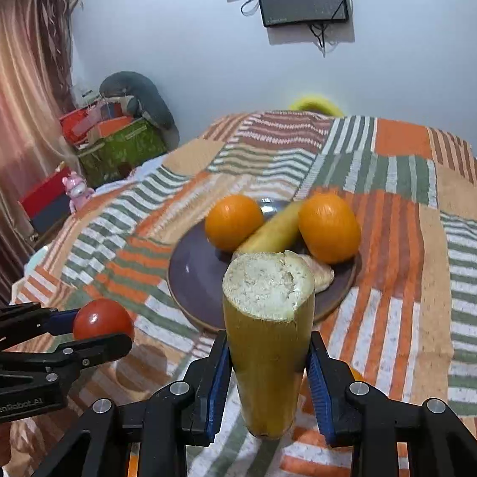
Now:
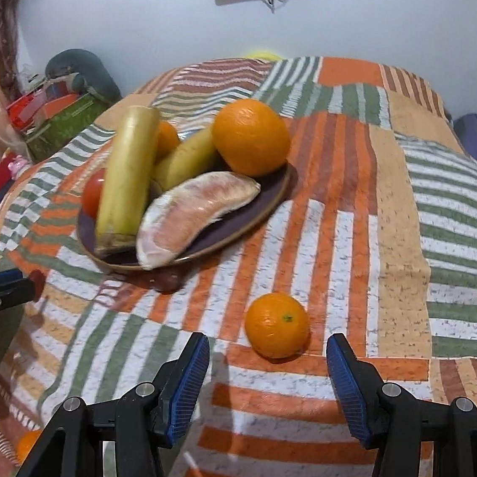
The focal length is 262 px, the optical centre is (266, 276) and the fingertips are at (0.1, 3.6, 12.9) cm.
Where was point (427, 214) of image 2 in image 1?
[458, 300]
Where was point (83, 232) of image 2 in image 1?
[174, 288]
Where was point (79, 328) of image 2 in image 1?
[177, 375]
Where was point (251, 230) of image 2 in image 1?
[328, 313]
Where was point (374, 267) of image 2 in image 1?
[414, 348]
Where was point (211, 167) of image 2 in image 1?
[292, 246]
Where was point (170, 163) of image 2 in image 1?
[260, 243]
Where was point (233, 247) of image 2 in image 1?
[313, 325]
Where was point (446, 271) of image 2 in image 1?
[465, 352]
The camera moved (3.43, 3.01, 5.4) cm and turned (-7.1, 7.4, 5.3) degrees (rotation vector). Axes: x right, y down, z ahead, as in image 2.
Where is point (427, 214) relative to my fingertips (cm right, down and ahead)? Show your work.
In image 1: (458, 300)
Lens distortion: too large to triangulate
Estimated depth ≈ 17.3 cm
Right of the camera ≈ 12.6 cm
Down from the camera ≈ -4.9 cm
Offset = (right, down, depth) − fingertips = (12.6, -4.9, 17.3) − (0.1, 3.6, 12.9) = (12.5, -8.5, 4.4) cm
Between the fingers? no
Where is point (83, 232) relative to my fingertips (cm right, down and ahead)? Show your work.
In image 1: (174, 288)
Lens distortion: too large to triangulate
Estimated depth ≈ 17.4 cm
Right of the camera ≈ -15.0 cm
Down from the camera ≈ -3.6 cm
Offset = (right, down, depth) − fingertips = (-15.0, -3.6, 17.4) − (0.1, 3.6, 12.9) = (-15.1, -7.2, 4.5) cm
Between the fingers? no
